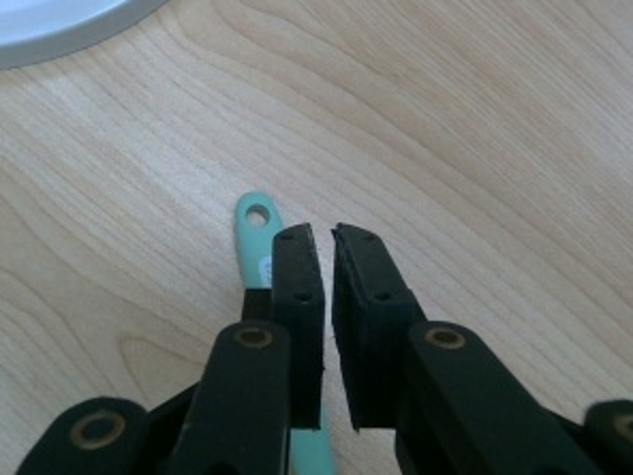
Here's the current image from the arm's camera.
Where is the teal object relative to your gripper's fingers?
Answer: It is lying on the surface beneath the gripper, partly hidden by the left finger.
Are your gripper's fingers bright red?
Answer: No, they're black.
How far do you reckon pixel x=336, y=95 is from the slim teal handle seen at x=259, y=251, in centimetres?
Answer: 6.6
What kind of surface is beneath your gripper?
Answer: A light wood-grain surface
